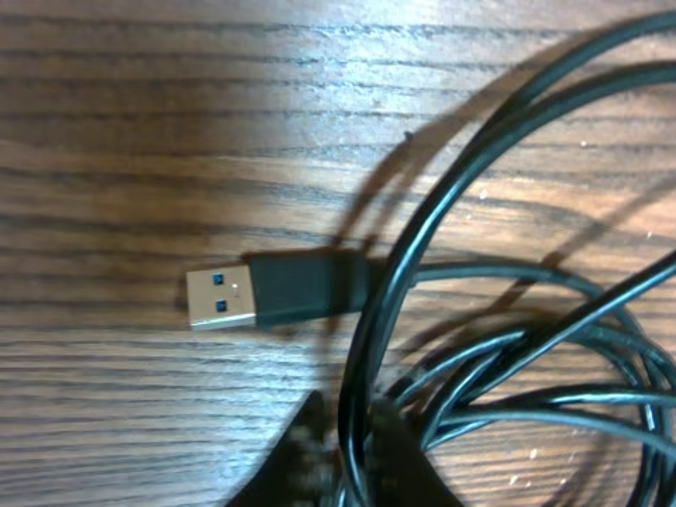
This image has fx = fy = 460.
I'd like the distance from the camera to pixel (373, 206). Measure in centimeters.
Around 10.5 centimeters.
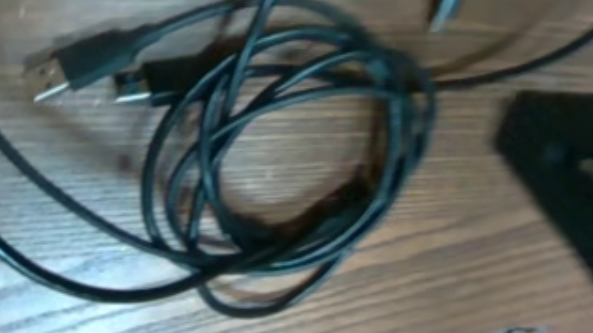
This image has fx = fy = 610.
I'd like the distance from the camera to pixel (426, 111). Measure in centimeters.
Around 26.1 centimeters.
